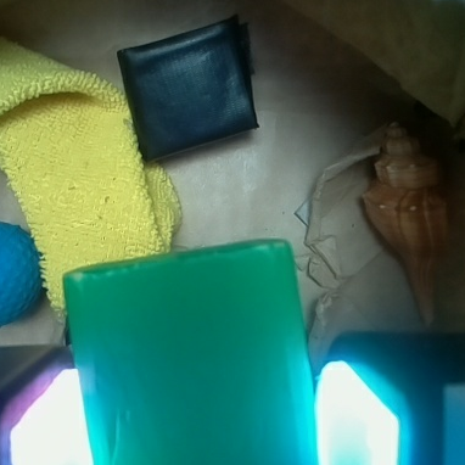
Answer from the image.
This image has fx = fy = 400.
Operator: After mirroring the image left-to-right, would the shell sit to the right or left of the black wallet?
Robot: Left.
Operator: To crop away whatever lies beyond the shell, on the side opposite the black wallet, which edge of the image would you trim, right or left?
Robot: Right.
